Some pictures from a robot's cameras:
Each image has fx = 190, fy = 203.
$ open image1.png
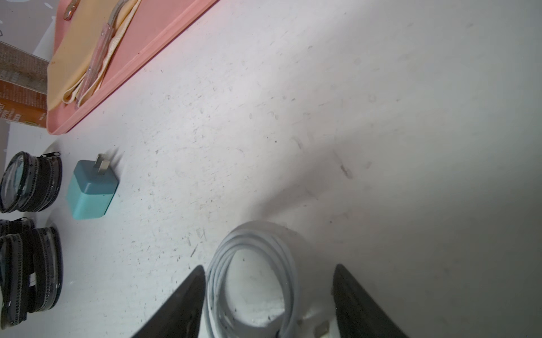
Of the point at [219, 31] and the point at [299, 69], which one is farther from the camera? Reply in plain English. The more distant is the point at [219, 31].
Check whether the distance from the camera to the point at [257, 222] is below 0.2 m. Yes
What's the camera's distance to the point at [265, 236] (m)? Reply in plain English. It's 0.119 m away.
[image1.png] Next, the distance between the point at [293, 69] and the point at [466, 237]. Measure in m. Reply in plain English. 0.118 m
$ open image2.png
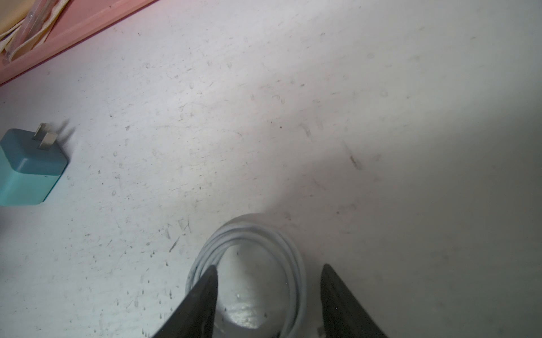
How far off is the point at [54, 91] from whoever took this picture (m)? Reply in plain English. I'd estimate 0.187 m.
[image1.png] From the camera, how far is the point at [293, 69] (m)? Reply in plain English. Maybe 0.124 m.
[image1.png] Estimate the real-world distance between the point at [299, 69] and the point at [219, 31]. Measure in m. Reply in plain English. Roughly 0.089 m in a straight line.
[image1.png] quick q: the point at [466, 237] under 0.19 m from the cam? Yes
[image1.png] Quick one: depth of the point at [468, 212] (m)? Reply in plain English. Looks like 0.078 m.
